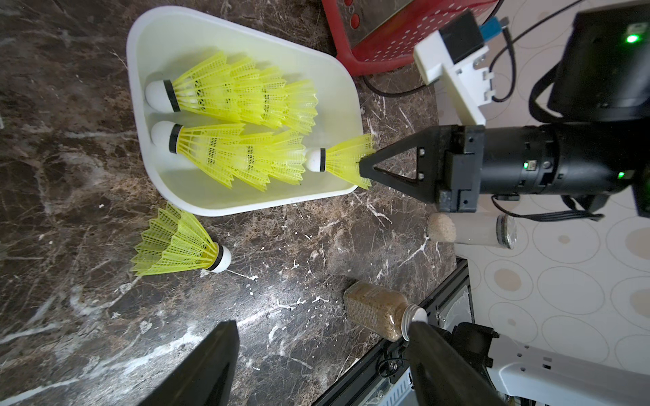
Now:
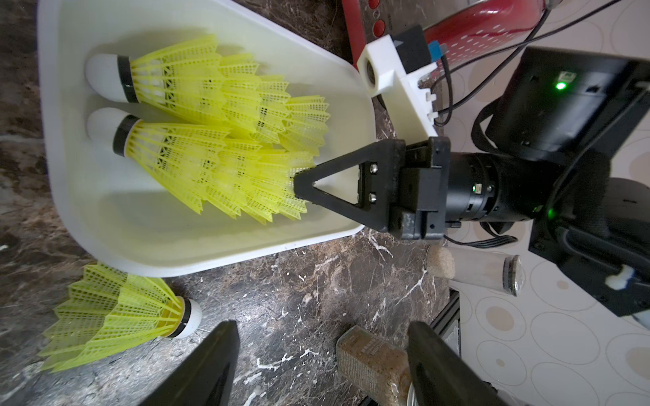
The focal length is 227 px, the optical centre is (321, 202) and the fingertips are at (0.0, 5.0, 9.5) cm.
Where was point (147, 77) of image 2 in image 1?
[184, 91]
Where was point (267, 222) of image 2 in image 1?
[275, 188]
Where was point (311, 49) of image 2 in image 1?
[297, 48]
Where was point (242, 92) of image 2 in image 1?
[249, 89]
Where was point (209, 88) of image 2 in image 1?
[226, 90]
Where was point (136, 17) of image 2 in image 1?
[174, 49]
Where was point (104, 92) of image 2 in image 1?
[158, 108]
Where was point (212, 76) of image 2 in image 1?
[227, 81]
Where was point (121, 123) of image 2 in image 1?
[171, 131]
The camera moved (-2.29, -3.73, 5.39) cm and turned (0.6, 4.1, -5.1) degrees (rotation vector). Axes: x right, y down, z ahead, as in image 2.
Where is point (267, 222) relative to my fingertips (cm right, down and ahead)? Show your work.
Match in image 1: (275, 188)
Lens distortion: small
Without the rotation = (275, 188) rotated by (-0.6, -4.1, 5.1) degrees = (259, 185)
Disparity in y = 185 - 222 = -37 px
Pixels from centre = 185 - 202 = -17 px
Depth = (focal length × move down - pixels from centre × move ahead) / disparity = (227 × (-3.73) - (-17) × 5.39) / (-37) = (-846.71 - (-91.63)) / (-37) = -755.08 / (-37) = 20.4 cm
Right of the camera = (x - centre x) × depth / focal length = (267 - 321) × 20.4 / 227 = -4.9 cm
Down from the camera = (y - centre y) × depth / focal length = (222 - 202) × 20.4 / 227 = 1.8 cm
Offset = (right, down, depth) - fingertips = (-4.9, 1.8, 20.4) - (0.0, 5.0, 9.5) = (-4.9, -3.2, 10.9) cm
If I closed now, would that point be between the fingertips? no
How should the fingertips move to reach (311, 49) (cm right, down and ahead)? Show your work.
Match in image 1: (297, 48)
Lens distortion: small, but non-square pixels can throw off triangulation
Depth ≈ 19.6 cm
Right of the camera ≈ -0.8 cm
Down from the camera ≈ -12.4 cm
Offset = (right, down, depth) - fingertips = (-0.8, -12.4, 19.6) - (0.0, 5.0, 9.5) = (-0.8, -17.4, 10.1) cm
If I closed now, would that point be between the fingertips? no
